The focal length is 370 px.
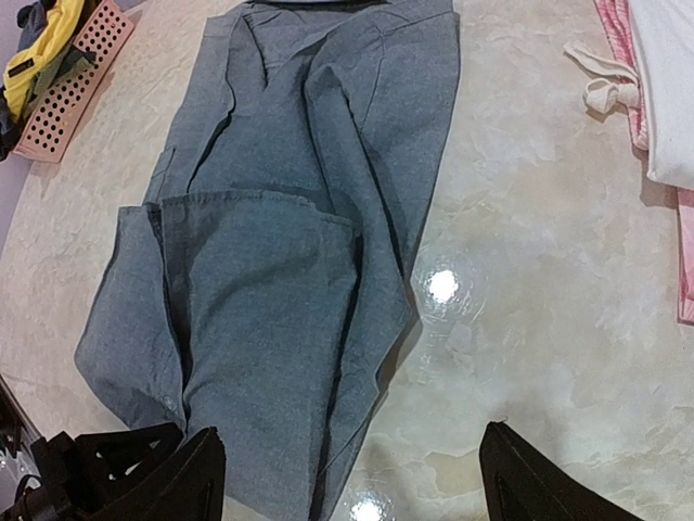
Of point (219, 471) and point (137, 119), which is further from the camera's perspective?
point (137, 119)

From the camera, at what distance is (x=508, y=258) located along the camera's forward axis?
201 millimetres

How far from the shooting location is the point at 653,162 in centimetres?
15.4

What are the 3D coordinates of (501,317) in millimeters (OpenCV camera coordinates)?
(86, 33, 195)

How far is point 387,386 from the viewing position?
8.12 inches

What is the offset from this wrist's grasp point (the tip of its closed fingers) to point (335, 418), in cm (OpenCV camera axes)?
(-0.9, 4.1, 11.1)

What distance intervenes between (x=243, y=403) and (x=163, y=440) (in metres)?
0.078

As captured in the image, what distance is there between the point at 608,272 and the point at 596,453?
0.103m

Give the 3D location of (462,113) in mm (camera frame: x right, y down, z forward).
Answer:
(78, -100, 233)

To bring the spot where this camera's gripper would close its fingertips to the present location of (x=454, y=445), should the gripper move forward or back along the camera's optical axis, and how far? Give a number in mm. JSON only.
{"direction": "forward", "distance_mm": 91}

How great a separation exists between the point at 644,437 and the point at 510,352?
0.335 ft

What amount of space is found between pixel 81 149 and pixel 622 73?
0.612 m

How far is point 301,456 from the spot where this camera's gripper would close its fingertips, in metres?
0.123

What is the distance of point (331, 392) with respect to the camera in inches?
8.07

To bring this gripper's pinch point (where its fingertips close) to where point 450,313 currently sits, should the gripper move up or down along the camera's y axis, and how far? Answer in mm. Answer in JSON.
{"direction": "up", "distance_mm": 22}

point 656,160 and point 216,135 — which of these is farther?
point 216,135

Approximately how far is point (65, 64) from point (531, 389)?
639mm

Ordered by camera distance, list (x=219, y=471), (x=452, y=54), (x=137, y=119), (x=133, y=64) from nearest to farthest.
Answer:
(x=219, y=471), (x=452, y=54), (x=137, y=119), (x=133, y=64)

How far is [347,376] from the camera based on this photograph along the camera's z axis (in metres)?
0.205

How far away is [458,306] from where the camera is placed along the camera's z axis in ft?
0.671

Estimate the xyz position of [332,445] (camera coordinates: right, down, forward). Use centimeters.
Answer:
(-1.0, 11.1, 20.2)

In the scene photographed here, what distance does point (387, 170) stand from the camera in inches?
9.44

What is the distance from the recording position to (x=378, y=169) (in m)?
0.242

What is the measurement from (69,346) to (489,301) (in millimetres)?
414

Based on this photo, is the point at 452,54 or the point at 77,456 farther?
the point at 452,54

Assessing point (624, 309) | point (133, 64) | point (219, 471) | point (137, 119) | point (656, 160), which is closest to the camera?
point (219, 471)

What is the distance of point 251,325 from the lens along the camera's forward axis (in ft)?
0.724
